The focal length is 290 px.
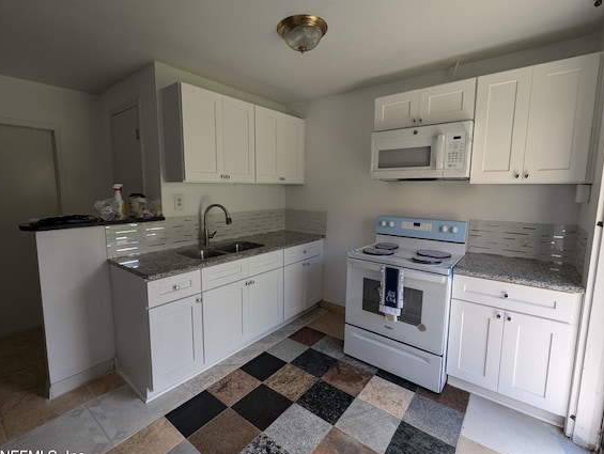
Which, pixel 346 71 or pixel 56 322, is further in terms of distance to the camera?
pixel 346 71

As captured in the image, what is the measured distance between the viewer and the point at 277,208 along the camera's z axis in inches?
137

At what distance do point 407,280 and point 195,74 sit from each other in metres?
2.38

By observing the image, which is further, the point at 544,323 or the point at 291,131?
the point at 291,131

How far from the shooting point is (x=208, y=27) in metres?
1.72

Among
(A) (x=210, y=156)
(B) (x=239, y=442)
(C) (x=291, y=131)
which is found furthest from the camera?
(C) (x=291, y=131)

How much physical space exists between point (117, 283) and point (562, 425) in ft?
9.69

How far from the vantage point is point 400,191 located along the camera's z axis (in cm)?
270

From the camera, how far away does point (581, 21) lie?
1.72m

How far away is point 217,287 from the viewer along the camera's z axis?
7.00 feet

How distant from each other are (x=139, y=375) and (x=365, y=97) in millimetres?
2947

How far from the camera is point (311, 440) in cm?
162

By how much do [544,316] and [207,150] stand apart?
2478 mm

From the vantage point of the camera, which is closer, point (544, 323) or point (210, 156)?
point (544, 323)

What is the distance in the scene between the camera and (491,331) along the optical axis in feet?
6.15

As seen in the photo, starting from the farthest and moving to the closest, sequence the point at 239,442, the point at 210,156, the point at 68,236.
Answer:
the point at 210,156, the point at 68,236, the point at 239,442

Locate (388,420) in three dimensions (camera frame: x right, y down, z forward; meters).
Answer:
(0.52, 1.16, 1.78)

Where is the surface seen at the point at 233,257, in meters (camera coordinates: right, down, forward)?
(-0.53, 0.24, 2.23)

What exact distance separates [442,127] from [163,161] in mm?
2133

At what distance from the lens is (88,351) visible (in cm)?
207

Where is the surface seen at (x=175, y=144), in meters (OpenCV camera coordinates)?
(-0.96, -0.63, 2.17)

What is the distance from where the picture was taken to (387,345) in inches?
86.7

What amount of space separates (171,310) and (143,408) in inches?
24.6
